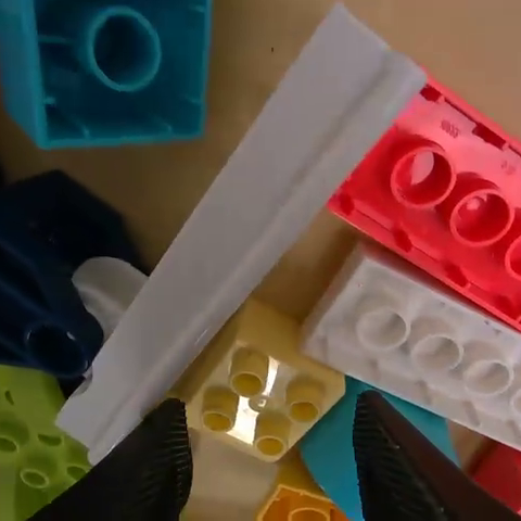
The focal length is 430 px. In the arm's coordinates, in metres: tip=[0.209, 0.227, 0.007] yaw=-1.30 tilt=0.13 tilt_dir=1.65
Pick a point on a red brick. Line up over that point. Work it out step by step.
Red brick: pixel (482, 212)
Spot straight below the gripper: (277, 378)
Gap right in the image ≈ 0.045 m
Gap up in the image ≈ 0.042 m
Image right, in the arm's axes = (cos(yaw), sin(yaw)) = (cos(-1.30), sin(-1.30)) = (0.267, -0.964)
Image up, in the arm's axes = (-sin(yaw), cos(yaw)) = (0.964, 0.267)
Move = gap right × image right + gap up × image up = 0.045 × (0.267, -0.964) + 0.042 × (0.964, 0.267) = (0.053, -0.032) m
Goal = tip + move = (0.209, 0.227) + (0.053, -0.032) = (0.262, 0.195) m
Length of the move = √(0.053² + (-0.032)²) = 0.062 m
Lined up already (within 0.02 m)? 0.062 ≥ 0.02, so no
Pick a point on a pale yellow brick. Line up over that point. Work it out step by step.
Pale yellow brick: pixel (287, 396)
Spot straight below the gripper: (277, 378)
Gap right in the image ≈ 0.003 m
Gap up in the image ≈ -0.006 m
Image right, in the arm's axes = (cos(yaw), sin(yaw)) = (cos(-1.30), sin(-1.30)) = (0.267, -0.964)
Image up, in the arm's axes = (-sin(yaw), cos(yaw)) = (0.964, 0.267)
Move = gap right × image right + gap up × image up = 0.003 × (0.267, -0.964) + (-0.006) × (0.964, 0.267) = (-0.005, -0.004) m
Goal = tip + move = (0.209, 0.227) + (-0.005, -0.004) = (0.204, 0.223) m
Length of the move = √((-0.005)² + (-0.004)²) = 0.006 m
Lined up already (within 0.02 m)? 0.006 < 0.02, so yes
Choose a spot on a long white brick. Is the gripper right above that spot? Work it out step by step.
Long white brick: pixel (433, 352)
Spot straight below the gripper: (277, 378)
Gap right in the image ≈ 0.040 m
Gap up in the image ≈ 0.005 m
Image right, in the arm's axes = (cos(yaw), sin(yaw)) = (cos(-1.30), sin(-1.30)) = (0.267, -0.964)
Image up, in the arm's axes = (-sin(yaw), cos(yaw)) = (0.964, 0.267)
Move = gap right × image right + gap up × image up = 0.040 × (0.267, -0.964) + 0.005 × (0.964, 0.267) = (0.015, -0.037) m
Goal = tip + move = (0.209, 0.227) + (0.015, -0.037) = (0.224, 0.190) m
Length of the move = √(0.015² + (-0.037)²) = 0.040 m
Lined up (within 0.02 m)? 0.040 ≥ 0.02, so no
